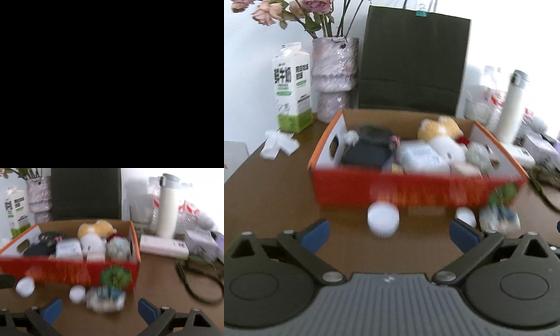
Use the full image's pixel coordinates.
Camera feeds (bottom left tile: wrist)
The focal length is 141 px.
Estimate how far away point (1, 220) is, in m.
0.72
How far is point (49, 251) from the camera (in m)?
0.35
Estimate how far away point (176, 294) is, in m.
0.26
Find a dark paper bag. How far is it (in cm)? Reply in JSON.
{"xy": [86, 183], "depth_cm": 40.7}
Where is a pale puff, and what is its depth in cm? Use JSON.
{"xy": [116, 247], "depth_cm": 32.6}
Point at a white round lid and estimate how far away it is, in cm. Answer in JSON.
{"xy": [25, 287], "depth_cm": 26.5}
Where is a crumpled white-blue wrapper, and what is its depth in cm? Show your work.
Pixel: (105, 298)
Endpoints: (85, 300), (125, 297)
Size in the image = sqrt((125 - 85)**2 + (300 - 297)**2) = 40 px
Physical size ~ 6.9 cm
Distance from the camera = focal length * physical size / size in the image = 141 * 6.9 / 40 = 24.3 cm
